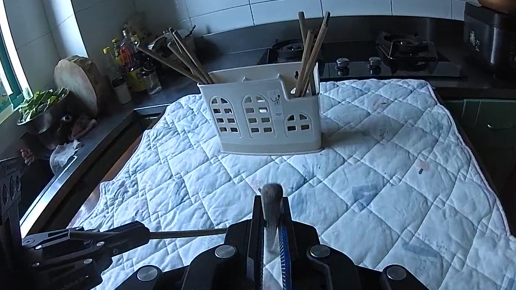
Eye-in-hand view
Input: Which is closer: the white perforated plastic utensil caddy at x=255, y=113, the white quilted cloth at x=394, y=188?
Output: white quilted cloth
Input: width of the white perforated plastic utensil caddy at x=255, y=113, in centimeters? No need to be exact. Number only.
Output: 19
